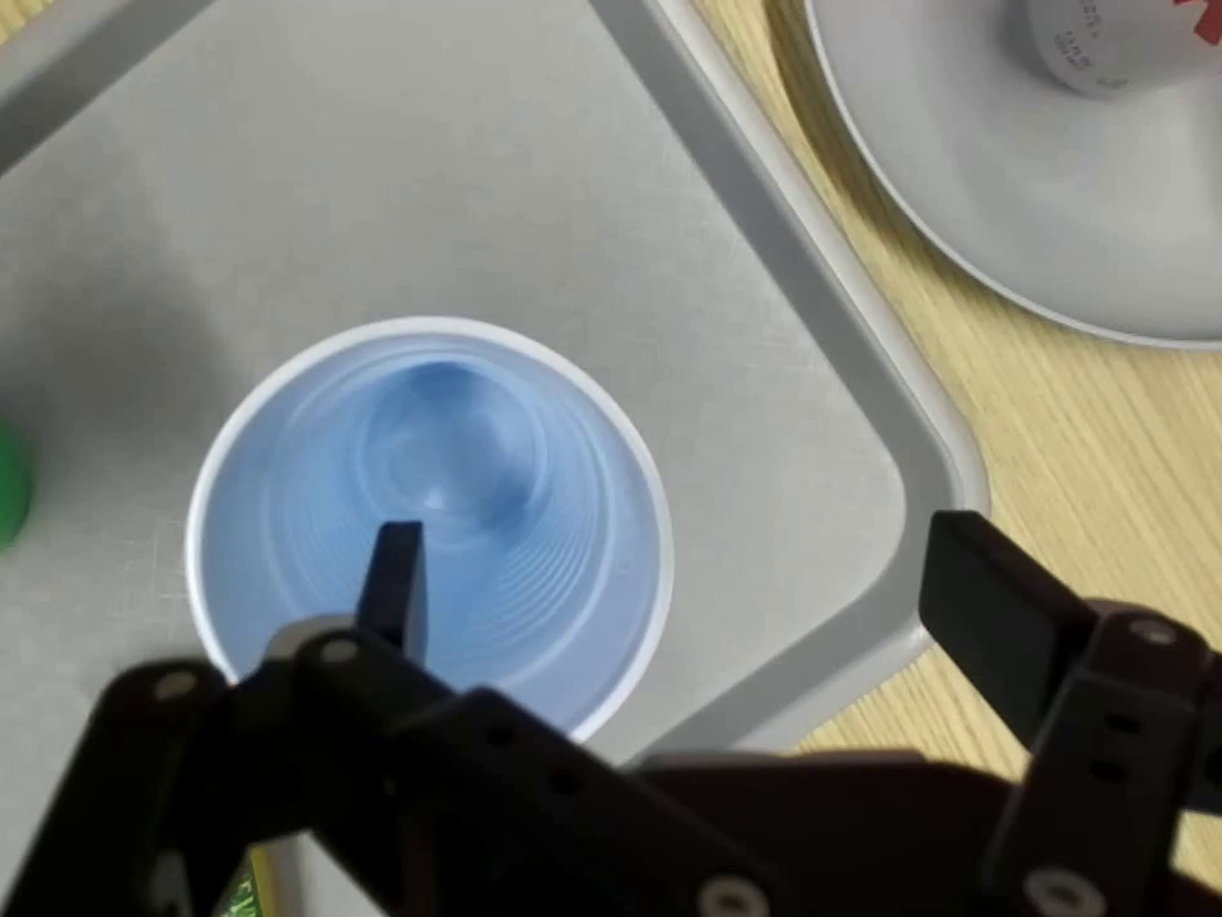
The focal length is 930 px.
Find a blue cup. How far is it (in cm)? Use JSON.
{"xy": [427, 422], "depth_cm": 29.0}
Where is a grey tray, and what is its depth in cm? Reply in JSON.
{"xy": [218, 176], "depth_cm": 27.6}
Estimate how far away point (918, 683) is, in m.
0.316
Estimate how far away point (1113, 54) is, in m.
0.246
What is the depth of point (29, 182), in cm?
27.4
